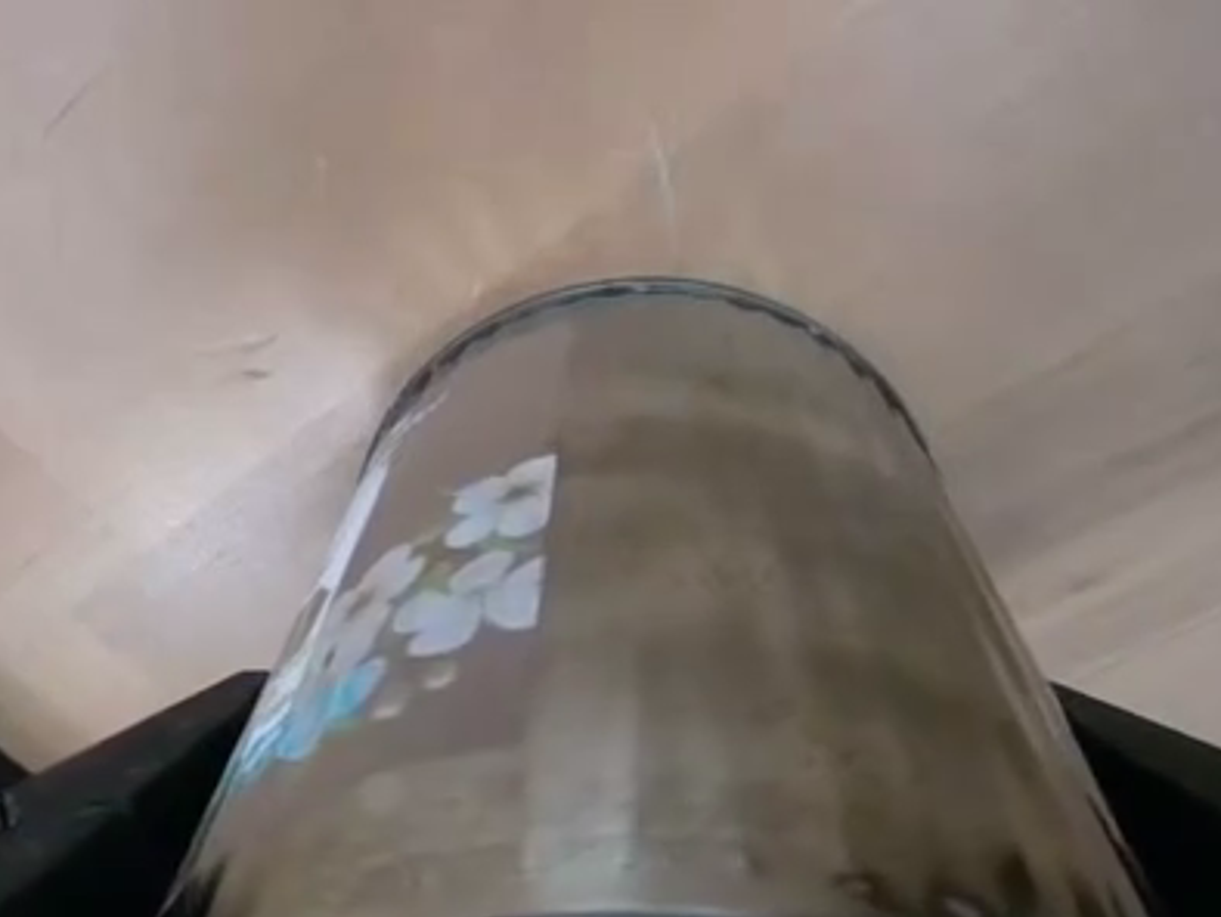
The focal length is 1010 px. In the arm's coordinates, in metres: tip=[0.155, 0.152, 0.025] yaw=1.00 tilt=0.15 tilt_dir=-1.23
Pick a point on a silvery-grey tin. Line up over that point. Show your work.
Silvery-grey tin: at (633, 714)
Where the gripper would land: (643, 609)
Offset right in the image ≈ -0.001 m
Offset up in the image ≈ 0.027 m, after correcting for the viewing angle (in raw pixels, the point is below the landing spot)
Image right, in the arm's axes = (cos(yaw), sin(yaw)) = (cos(1.00), sin(1.00)) = (0.540, 0.841)
Image up, in the arm's axes = (-sin(yaw), cos(yaw)) = (-0.841, 0.540)
Move = offset right * image right + offset up * image up = -0.001 * (0.540, 0.841) + 0.027 * (-0.841, 0.540) = (-0.023, 0.014) m
New position = tip + move = (0.155, 0.152) + (-0.023, 0.014) = (0.132, 0.166) m
Distance to move = sqrt((-0.023)^2 + 0.014^2) = 0.027 m
Lined up before moving (within 0.02 m)? 0.027 >= 0.02, so no
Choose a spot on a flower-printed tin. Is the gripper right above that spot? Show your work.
Flower-printed tin: at (633, 652)
Where the gripper would land: (643, 609)
Offset right in the image ≈ -0.001 m
Offset up in the image ≈ 0.029 m, after correcting for the viewing angle (in raw pixels, the point is below the landing spot)
Image right, in the arm's axes = (cos(yaw), sin(yaw)) = (cos(1.00), sin(1.00)) = (0.540, 0.841)
Image up, in the arm's axes = (-sin(yaw), cos(yaw)) = (-0.841, 0.540)
Move = offset right * image right + offset up * image up = -0.001 * (0.540, 0.841) + 0.029 * (-0.841, 0.540) = (-0.025, 0.015) m
New position = tip + move = (0.155, 0.152) + (-0.025, 0.015) = (0.130, 0.167) m
Distance to move = sqrt((-0.025)^2 + 0.015^2) = 0.029 m
Lined up (within 0.02 m)? 0.029 >= 0.02, so no
